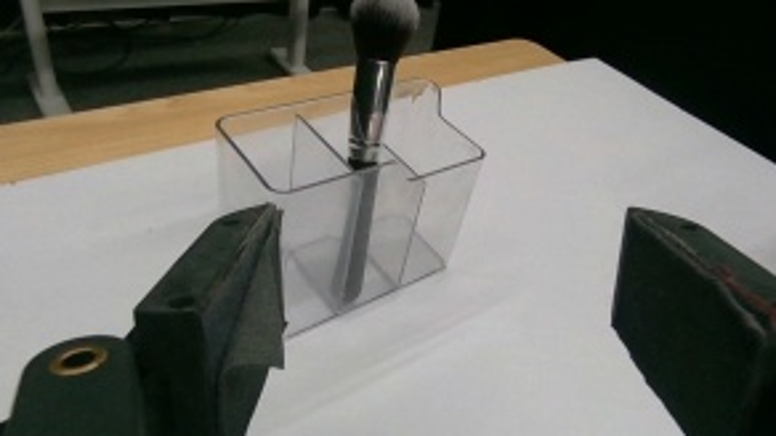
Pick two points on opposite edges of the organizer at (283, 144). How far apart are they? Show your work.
Physical size ≈ 11.5 cm
Edges: (317, 99), (400, 286)
Size in the image = √((400 − 317)² + (286 − 99)²) = 205 px
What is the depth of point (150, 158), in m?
0.39
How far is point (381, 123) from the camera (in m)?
0.30
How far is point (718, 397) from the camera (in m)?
0.07
